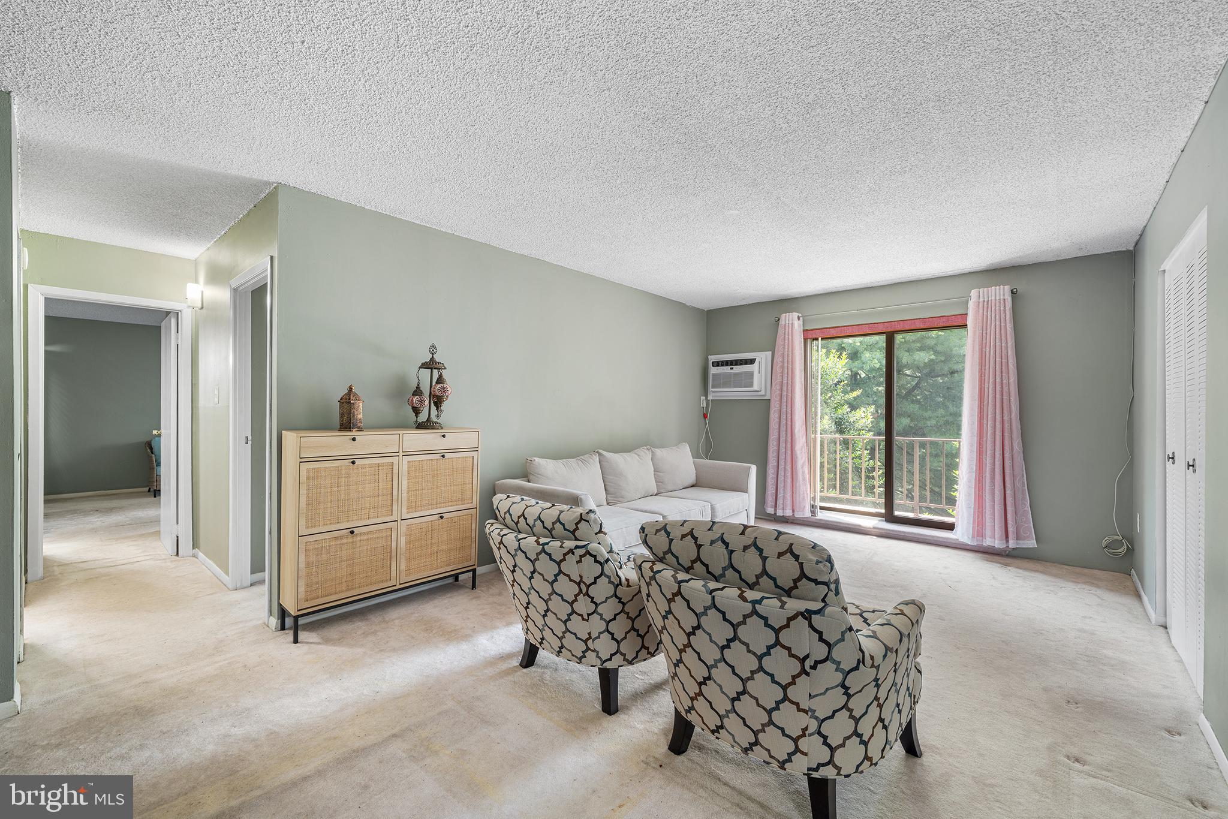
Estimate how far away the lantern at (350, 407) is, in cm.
277.0
